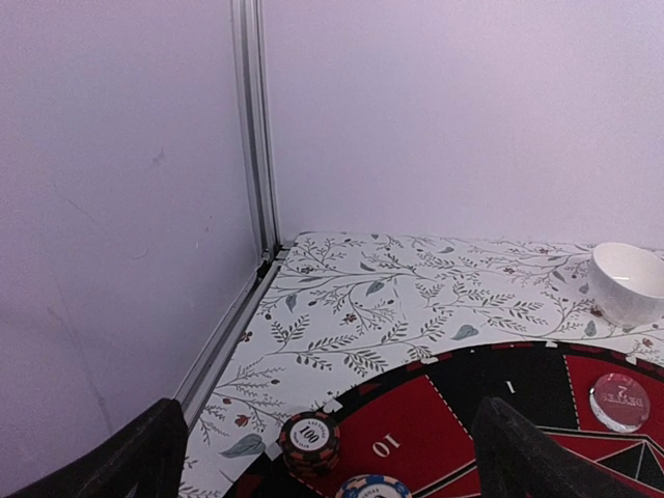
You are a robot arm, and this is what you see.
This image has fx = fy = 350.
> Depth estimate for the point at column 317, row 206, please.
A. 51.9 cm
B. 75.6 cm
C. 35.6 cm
A
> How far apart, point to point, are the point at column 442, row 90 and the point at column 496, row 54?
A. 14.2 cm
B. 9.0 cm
B
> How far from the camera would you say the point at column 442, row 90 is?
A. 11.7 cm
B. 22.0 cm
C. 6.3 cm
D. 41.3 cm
D
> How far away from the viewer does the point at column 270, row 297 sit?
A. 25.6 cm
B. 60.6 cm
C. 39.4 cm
C
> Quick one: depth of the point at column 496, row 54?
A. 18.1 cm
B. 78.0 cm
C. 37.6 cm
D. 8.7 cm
C
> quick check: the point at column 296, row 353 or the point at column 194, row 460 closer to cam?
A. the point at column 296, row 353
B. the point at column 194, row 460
B
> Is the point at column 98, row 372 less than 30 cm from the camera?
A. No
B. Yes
B
